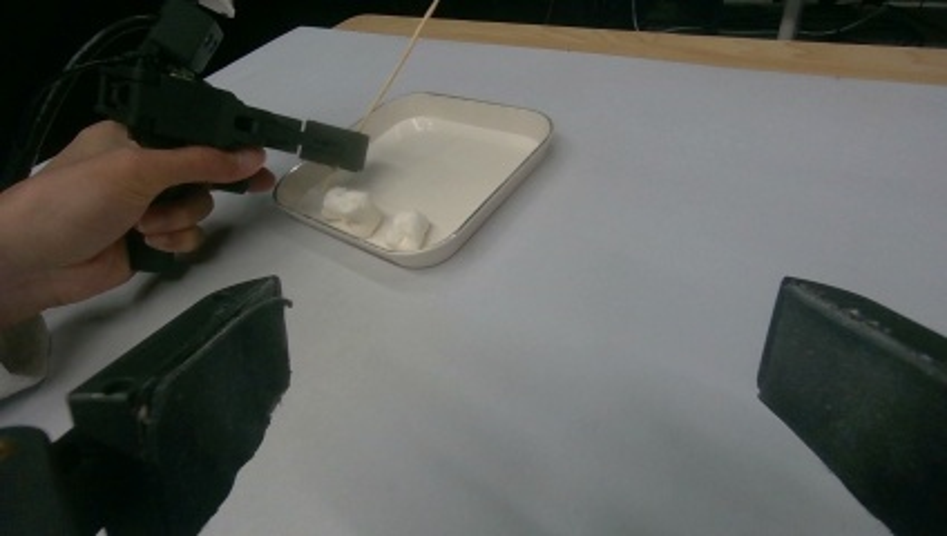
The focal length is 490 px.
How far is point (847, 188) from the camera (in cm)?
24.9
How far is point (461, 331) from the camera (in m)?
0.233
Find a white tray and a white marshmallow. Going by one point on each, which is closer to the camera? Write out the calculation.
White tray: at (454, 148), depth ≈ 34.6 cm
White marshmallow: at (405, 235), depth ≈ 27.1 cm
Depths: 27.1 < 34.6
Closer to the camera: white marshmallow
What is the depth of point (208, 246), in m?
0.324
